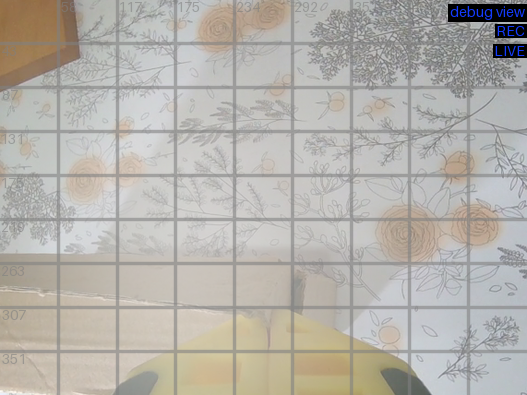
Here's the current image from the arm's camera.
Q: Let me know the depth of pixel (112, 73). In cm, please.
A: 32.1 cm
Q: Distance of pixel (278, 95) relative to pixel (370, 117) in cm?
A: 7.2 cm
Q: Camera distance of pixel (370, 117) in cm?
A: 25.5 cm
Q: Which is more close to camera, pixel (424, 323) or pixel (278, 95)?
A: pixel (424, 323)
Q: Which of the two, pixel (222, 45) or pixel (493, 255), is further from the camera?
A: pixel (222, 45)
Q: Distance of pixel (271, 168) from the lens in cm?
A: 26.8 cm
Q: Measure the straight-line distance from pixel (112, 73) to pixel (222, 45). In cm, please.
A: 10.6 cm
